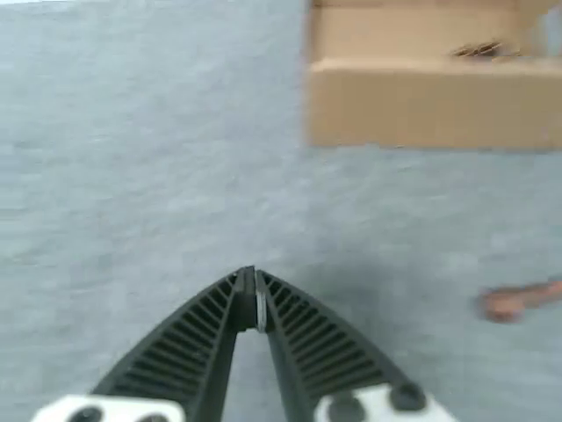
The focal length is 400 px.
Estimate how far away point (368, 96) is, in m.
0.223
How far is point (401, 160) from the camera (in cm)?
23.0
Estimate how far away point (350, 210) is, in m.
0.212
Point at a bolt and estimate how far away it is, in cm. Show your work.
Pixel: (521, 301)
Endpoints: (518, 286), (522, 316)
Span in the image = √((522 - 518)² + (316 - 286)²) = 30 px
True span ≈ 1.5 cm
Depth = focal length · true span / span in the image = 400 · 1.5 / 30 = 20.0 cm
